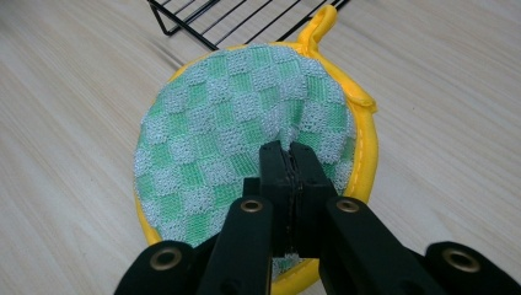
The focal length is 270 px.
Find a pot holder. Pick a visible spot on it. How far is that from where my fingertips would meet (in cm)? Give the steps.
Where the fingertips would meet: at (281, 162), depth ~ 11.2 cm
Pot holder: at (261, 94), depth ~ 12.6 cm
Ahead = object depth - fingertip depth = 12.6 - 11.2 = 1.4 cm
Right of the fingertips ~ -0.8 cm
Down from the fingertips ~ -3.2 cm
Total distance = sqrt(ahead**2 + right**2 + down**2) = sqrt(1.4**2 + (-0.8)**2 + (-3.2)**2) = 3.6 cm
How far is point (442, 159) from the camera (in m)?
0.215
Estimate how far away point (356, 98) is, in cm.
14.4
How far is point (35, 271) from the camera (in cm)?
19.2
